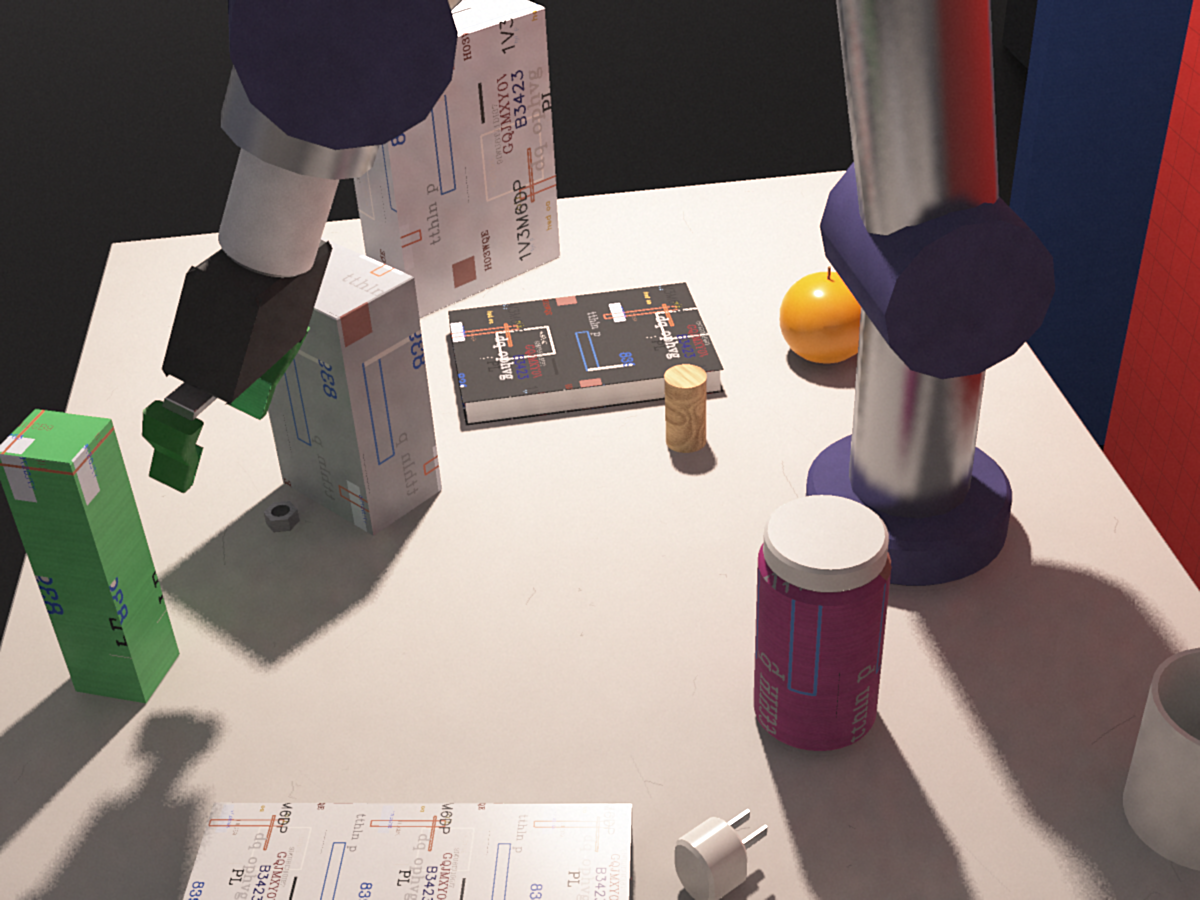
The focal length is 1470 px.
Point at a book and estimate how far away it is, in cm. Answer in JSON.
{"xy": [577, 352], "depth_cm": 109.4}
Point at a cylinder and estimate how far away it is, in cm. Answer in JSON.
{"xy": [685, 408], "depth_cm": 100.0}
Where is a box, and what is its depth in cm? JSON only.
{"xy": [359, 398], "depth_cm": 90.4}
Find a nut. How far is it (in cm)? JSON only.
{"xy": [281, 516], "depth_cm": 96.7}
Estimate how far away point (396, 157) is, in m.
1.098
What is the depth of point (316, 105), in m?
0.646
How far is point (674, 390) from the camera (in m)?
0.994
